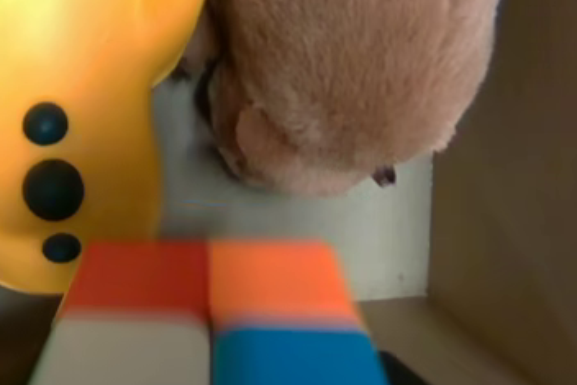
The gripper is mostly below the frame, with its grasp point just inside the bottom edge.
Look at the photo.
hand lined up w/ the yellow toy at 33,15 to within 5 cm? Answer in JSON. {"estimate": false}
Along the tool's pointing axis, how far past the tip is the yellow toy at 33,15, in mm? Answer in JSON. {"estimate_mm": 56}
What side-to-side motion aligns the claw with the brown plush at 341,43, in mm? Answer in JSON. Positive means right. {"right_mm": 28}
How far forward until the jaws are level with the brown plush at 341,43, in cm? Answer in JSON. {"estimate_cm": 4.4}
